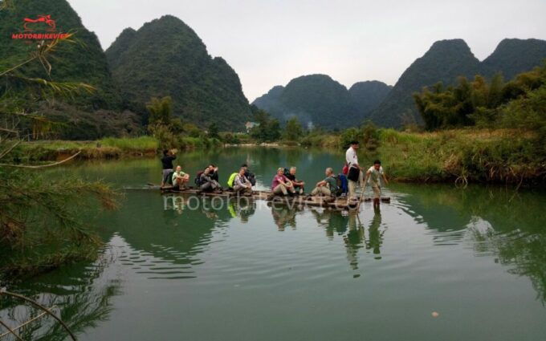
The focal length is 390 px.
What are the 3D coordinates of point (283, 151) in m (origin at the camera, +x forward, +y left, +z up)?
(53.38, -1.47, 2.61)

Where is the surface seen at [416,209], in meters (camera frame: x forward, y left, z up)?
(10.84, -3.95, -1.06)

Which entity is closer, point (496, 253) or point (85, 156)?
point (496, 253)

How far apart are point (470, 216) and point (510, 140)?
6491 millimetres

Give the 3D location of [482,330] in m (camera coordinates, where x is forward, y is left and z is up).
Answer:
(4.21, -2.24, -1.72)

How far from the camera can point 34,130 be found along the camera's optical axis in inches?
177

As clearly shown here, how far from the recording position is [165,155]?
14305mm

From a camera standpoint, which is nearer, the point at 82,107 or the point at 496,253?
the point at 496,253

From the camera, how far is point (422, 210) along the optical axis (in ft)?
34.9

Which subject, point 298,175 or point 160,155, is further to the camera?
point 160,155

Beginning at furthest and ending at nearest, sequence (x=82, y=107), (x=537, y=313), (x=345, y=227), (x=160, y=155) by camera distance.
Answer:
(x=82, y=107), (x=160, y=155), (x=345, y=227), (x=537, y=313)

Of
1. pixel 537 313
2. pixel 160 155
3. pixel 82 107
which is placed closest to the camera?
pixel 537 313

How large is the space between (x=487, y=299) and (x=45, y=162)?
6.39m

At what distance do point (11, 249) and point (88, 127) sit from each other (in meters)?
45.0

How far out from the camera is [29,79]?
4.11m

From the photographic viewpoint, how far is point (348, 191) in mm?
11828

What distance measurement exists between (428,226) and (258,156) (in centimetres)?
3158

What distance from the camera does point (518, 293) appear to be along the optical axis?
203 inches

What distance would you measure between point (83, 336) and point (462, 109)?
32693 millimetres

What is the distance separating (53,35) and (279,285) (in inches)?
158

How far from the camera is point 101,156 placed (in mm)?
31609

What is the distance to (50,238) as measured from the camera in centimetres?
588

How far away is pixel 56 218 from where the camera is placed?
205 inches
